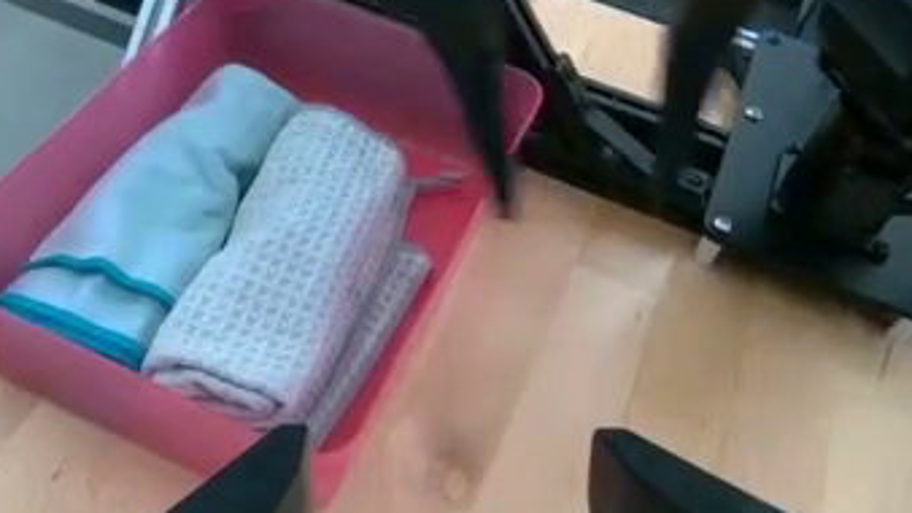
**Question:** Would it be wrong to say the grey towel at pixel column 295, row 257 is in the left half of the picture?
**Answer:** no

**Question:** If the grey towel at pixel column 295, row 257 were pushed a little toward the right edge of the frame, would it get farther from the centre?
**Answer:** no

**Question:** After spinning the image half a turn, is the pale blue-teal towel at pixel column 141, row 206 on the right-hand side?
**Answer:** yes

